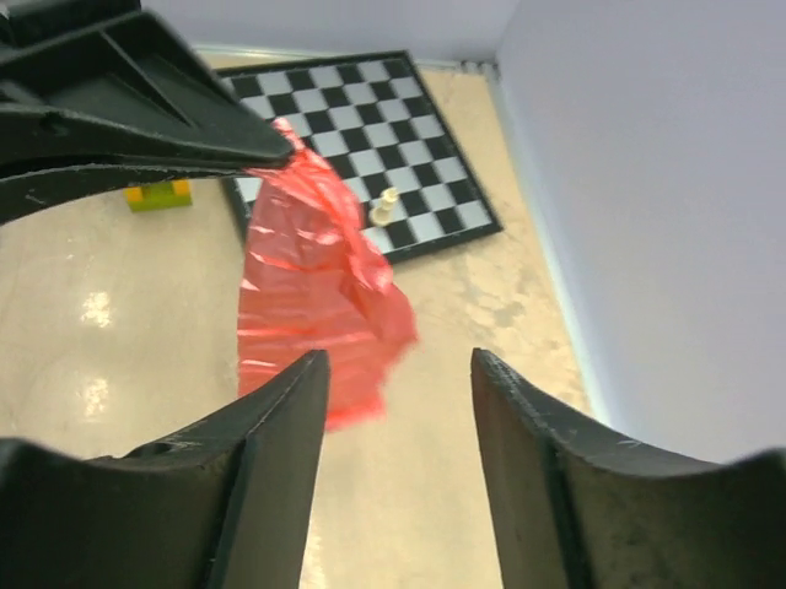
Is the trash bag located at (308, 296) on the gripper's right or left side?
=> Left
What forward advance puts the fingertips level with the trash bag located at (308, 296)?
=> Around 2.8 inches
